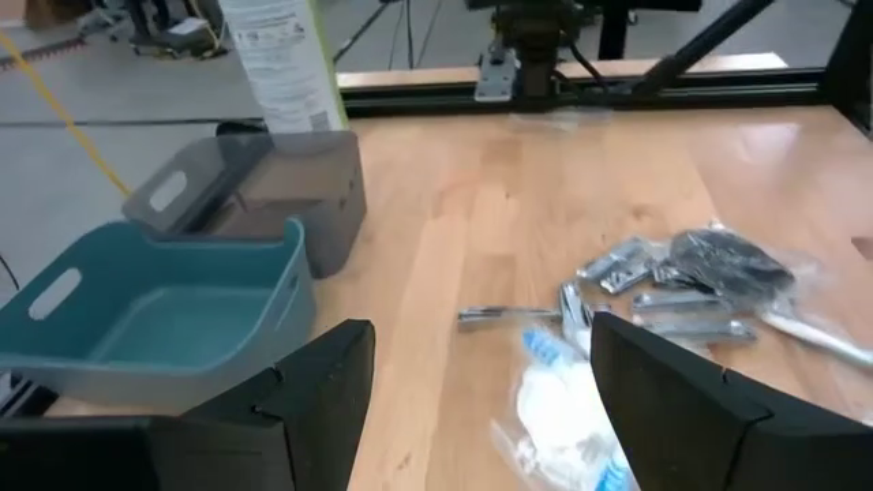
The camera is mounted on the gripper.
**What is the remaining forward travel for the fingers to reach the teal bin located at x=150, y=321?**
Approx. 24.5 cm

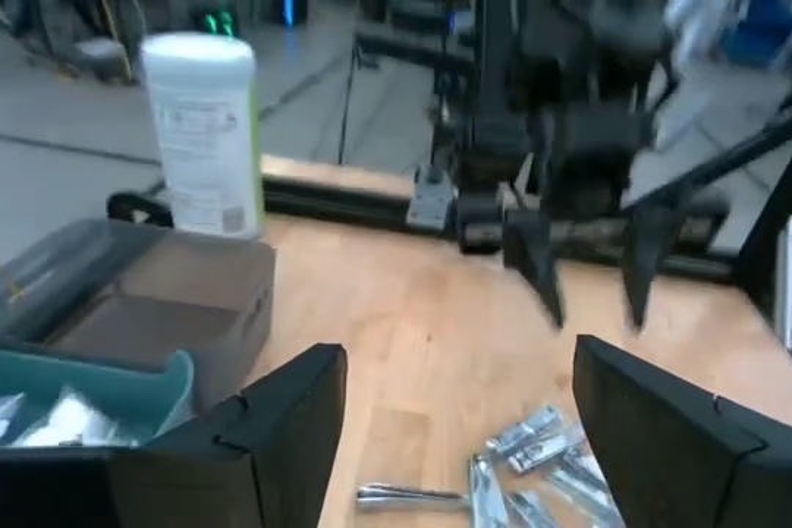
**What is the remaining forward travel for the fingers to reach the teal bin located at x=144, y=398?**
Approx. 18.2 cm

